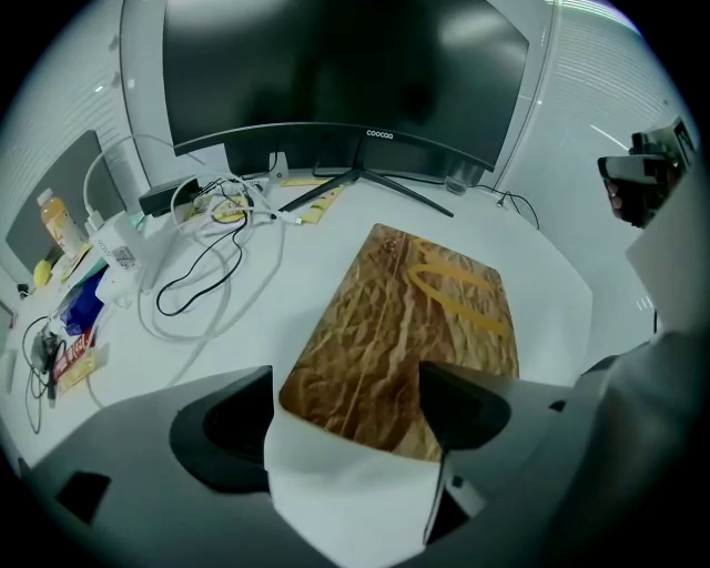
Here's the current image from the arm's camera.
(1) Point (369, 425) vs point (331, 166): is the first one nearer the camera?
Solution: yes
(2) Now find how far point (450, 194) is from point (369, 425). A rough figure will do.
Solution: 21 inches
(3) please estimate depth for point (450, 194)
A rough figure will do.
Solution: 16 inches
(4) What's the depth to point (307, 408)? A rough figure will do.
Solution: 4 inches
